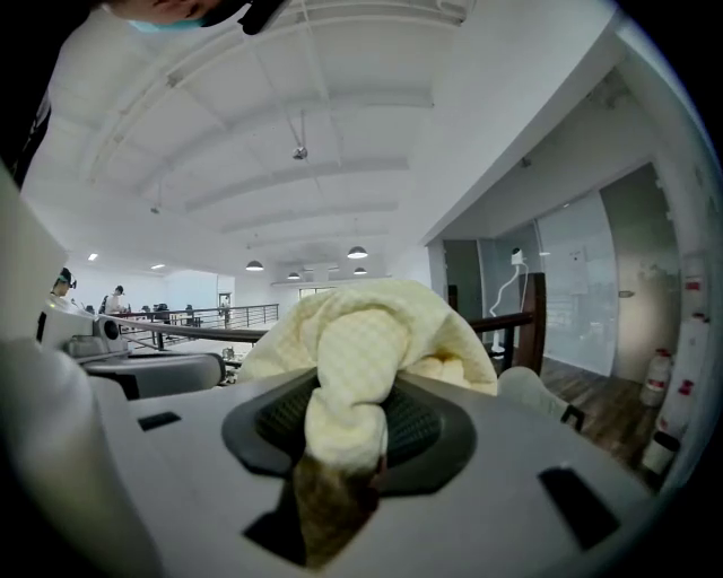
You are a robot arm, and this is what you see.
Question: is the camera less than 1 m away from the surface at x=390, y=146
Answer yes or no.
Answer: No.

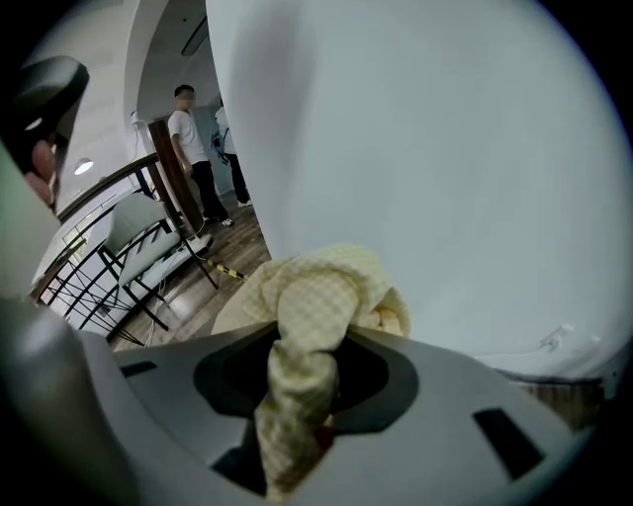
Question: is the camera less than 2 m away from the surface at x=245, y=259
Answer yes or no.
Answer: Yes.

